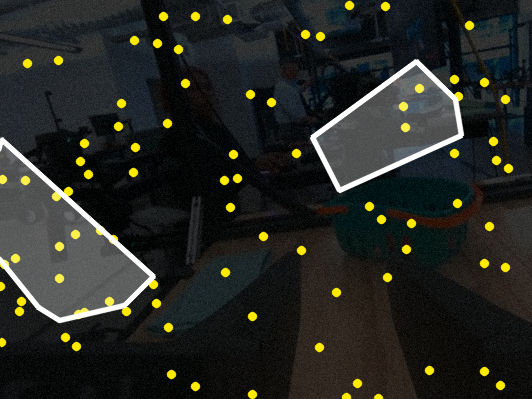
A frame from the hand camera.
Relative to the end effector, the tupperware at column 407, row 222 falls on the right.
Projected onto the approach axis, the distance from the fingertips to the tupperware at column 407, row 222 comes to thirty-five centimetres.
